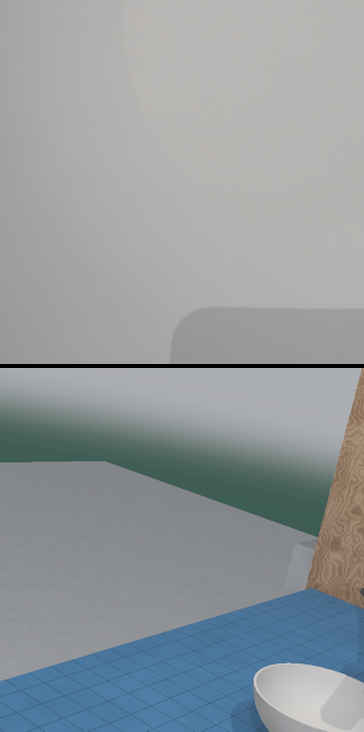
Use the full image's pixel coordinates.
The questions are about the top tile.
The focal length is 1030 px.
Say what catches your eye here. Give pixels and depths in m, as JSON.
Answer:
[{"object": "bowl", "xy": [202, 134], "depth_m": 0.162}]

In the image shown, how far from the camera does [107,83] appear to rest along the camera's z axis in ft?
0.523

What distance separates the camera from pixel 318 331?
158mm

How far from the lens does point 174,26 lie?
0.162 m

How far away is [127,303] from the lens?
150 mm

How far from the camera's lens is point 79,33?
0.519 ft
